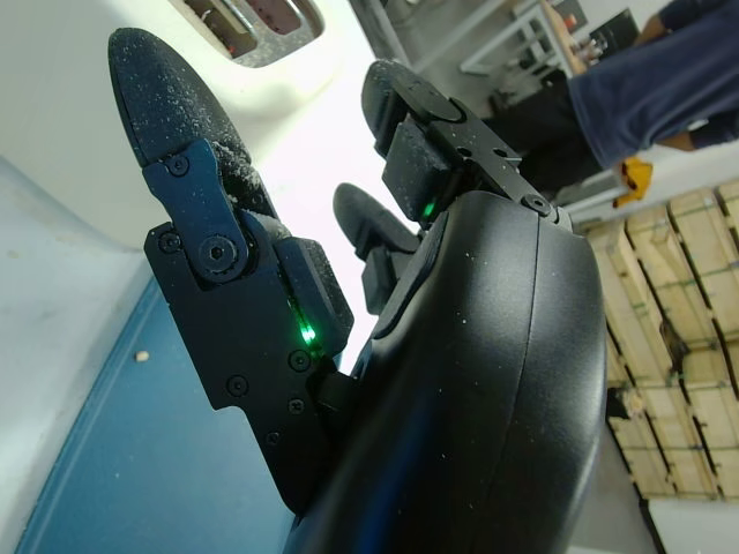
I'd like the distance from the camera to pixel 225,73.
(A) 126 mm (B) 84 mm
A

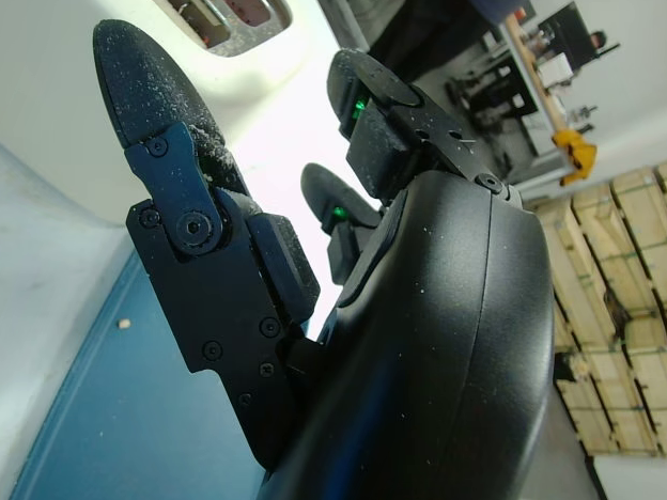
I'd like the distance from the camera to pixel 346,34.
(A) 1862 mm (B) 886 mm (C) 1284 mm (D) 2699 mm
A

